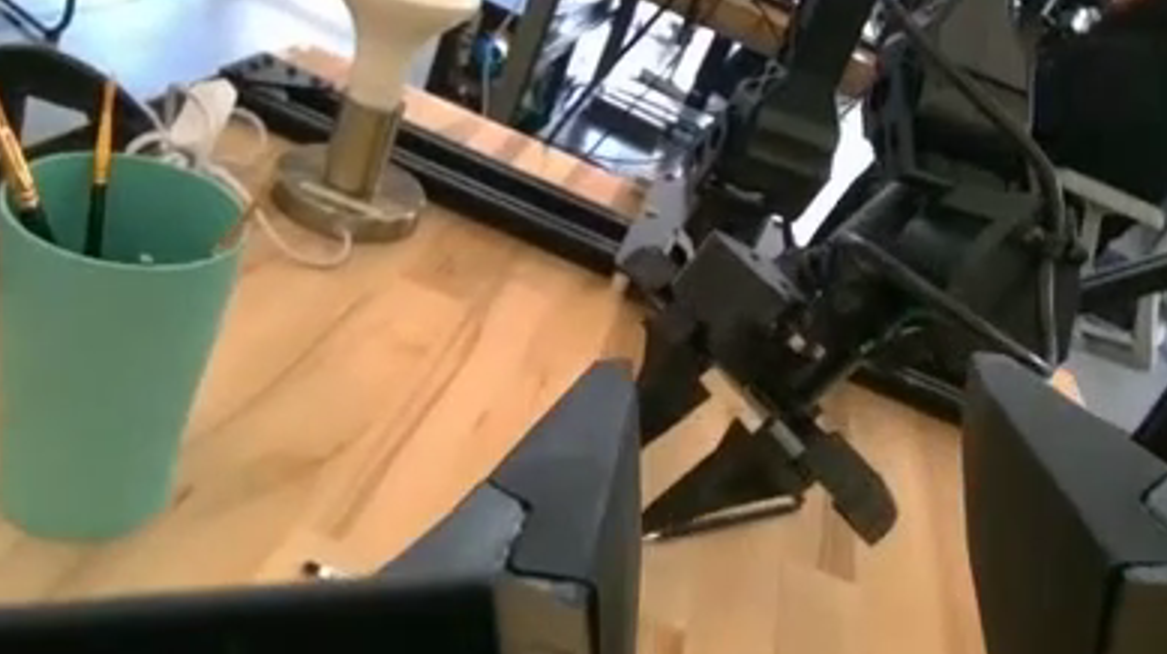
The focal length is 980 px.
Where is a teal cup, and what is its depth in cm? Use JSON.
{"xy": [103, 322], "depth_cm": 31.8}
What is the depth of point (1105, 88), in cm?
218.0
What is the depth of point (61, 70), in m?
0.574
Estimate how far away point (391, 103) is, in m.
0.616
